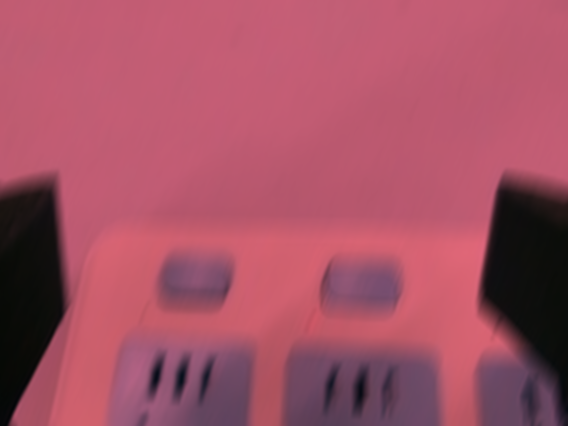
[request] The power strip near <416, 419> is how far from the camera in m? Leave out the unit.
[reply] 0.128
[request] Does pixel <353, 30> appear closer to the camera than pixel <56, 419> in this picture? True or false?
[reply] false
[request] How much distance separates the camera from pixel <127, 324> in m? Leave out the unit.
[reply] 0.143
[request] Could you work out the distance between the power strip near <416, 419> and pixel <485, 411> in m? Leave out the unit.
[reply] 0.015
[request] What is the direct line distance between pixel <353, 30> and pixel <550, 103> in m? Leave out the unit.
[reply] 0.073
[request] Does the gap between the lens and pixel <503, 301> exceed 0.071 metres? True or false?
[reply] true
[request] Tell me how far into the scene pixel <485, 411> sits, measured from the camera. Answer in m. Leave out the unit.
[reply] 0.127
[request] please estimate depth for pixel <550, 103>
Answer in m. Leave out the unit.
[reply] 0.195
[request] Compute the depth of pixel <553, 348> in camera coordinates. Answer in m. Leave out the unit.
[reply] 0.090
